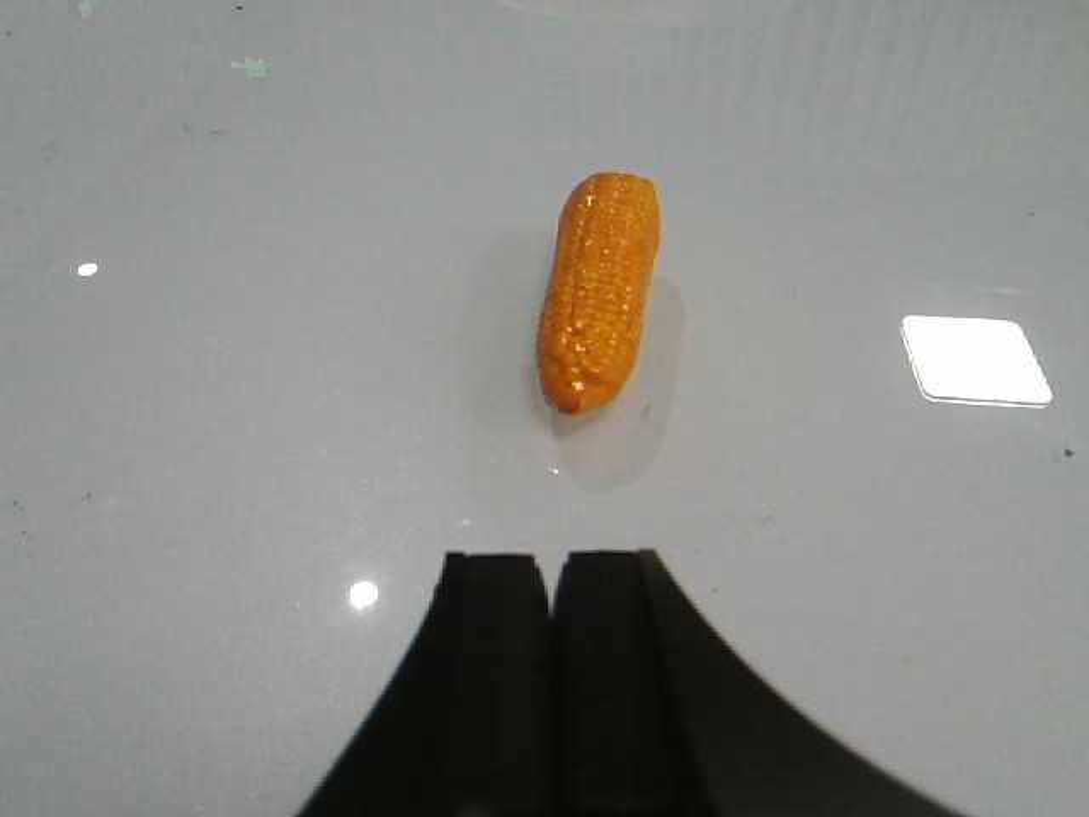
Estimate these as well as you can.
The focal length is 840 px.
the corn depth estimate	330 mm
the corn grip opening	36 mm
